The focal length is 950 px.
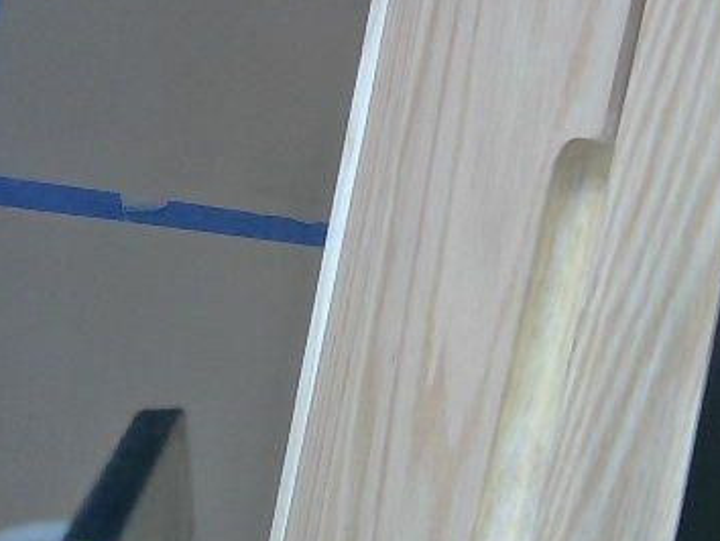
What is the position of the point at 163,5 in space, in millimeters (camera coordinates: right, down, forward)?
(-68, -93, 329)

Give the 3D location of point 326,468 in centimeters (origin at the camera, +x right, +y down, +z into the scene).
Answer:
(-1.2, 7.1, 34.9)

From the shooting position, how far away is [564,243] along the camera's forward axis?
0.237 metres

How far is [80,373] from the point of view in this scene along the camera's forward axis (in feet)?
1.146

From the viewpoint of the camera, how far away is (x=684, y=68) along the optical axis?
0.649ft

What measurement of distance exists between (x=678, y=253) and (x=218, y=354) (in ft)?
0.693

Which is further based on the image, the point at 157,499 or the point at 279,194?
the point at 279,194

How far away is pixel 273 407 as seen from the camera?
380 mm

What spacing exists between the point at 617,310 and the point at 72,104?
20.5 cm

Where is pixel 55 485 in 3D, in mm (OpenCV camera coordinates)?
(-110, 77, 356)

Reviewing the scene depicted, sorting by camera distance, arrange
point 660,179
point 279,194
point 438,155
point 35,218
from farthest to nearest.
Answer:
point 279,194 → point 35,218 → point 438,155 → point 660,179

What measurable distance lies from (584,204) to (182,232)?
0.169m

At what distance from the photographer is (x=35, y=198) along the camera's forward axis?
1.082ft

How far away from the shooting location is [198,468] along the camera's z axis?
1.229ft

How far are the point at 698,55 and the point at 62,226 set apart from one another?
22.6 centimetres

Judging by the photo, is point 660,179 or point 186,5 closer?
point 660,179

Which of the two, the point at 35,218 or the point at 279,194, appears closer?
the point at 35,218

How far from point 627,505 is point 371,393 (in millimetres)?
128

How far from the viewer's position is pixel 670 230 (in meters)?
0.198

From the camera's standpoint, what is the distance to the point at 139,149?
338 mm

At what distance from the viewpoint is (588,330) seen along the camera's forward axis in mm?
220

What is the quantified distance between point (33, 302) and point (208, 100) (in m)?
0.093

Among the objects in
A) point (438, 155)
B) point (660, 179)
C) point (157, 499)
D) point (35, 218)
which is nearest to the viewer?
point (157, 499)
